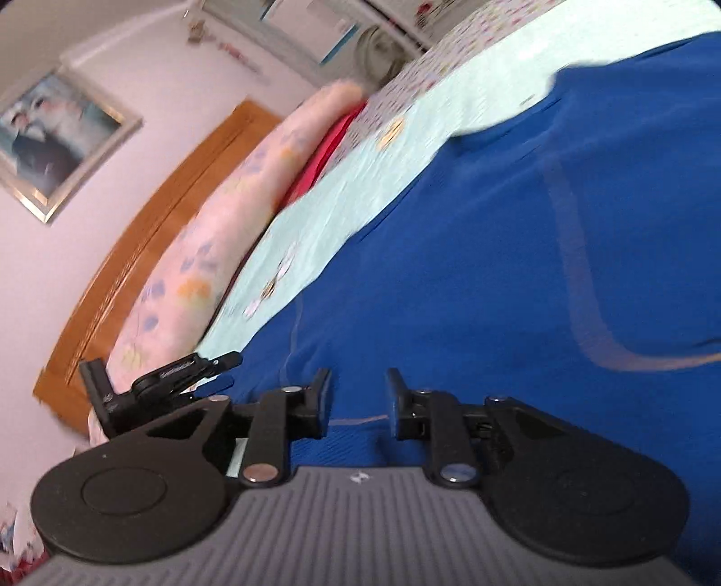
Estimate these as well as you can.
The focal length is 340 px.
[request] What is the range offset of the surface at <275, 172> behind the surface at <212, 333>? I need it in mm. Return JSON.
[reply] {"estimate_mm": 232}
[request] What is the range offset of the surface at <244, 124> behind the surface at <92, 294>? I need it in mm. Return JSON.
[reply] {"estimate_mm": 569}
[request] What is the range offset of the surface at <385, 76> behind the surface at <540, 99>? I need it in mm. Return JSON.
[reply] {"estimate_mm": 1753}
[request] At what distance from the camera does the surface at <257, 140> appear? I need it in mm. Return JSON.
[reply] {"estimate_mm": 1549}
[request] Tell me the distance between the surface at <540, 99> and the surface at <257, 140>. I need it in mm. Return JSON.
[reply] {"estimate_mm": 1603}
[request] How far apart are the surface at <212, 333> and the surface at <275, 172> in real space, point to point? I need it in mm. Return JSON.
[reply] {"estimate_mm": 564}
[request] Compute the norm of the vector from the surface at <244, 124> to the surface at <385, 76>. I need it in mm. Return JSON.
[reply] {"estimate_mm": 1116}
